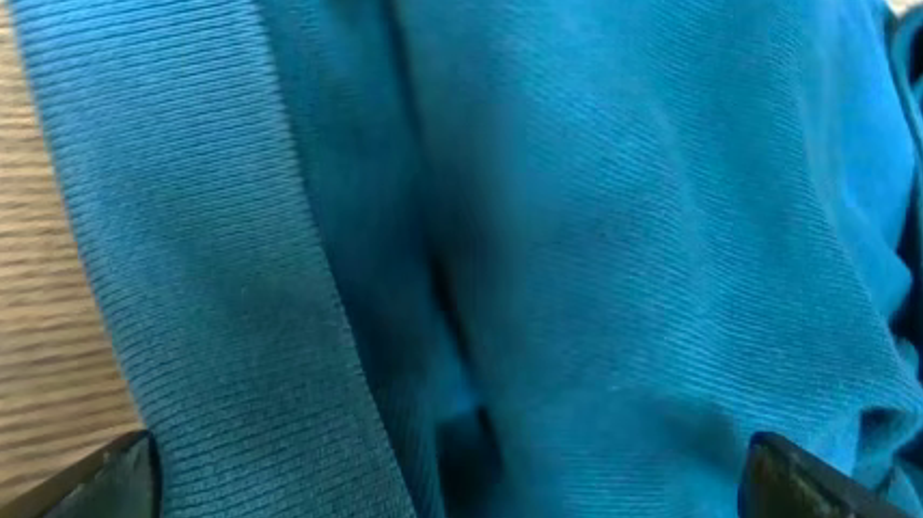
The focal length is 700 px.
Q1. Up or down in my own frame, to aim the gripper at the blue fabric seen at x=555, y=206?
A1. up

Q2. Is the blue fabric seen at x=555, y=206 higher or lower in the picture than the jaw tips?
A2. higher

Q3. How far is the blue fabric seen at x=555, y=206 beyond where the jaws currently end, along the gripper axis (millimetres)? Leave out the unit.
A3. 30

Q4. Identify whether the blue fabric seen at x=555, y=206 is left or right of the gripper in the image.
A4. right

